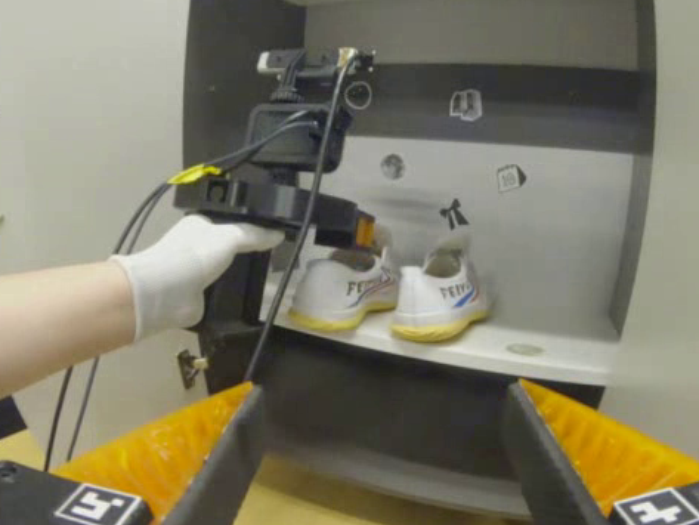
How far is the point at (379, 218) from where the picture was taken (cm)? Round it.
Roughly 72 centimetres from the viewpoint.
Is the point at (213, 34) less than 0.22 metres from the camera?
no
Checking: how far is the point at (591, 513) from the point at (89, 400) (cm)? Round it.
Just about 49 centimetres.
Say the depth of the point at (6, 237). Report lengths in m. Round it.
The depth is 0.33 metres.
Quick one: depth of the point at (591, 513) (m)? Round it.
Approximately 0.08 metres.
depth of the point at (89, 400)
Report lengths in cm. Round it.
Estimated at 43 centimetres.
